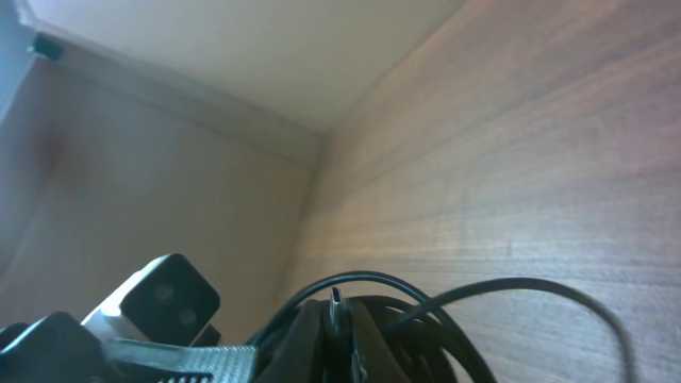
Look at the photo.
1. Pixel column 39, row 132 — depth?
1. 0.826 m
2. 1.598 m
1
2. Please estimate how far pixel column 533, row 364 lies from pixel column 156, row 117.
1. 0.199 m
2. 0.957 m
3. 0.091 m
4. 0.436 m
2
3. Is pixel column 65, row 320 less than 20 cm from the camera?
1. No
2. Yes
2
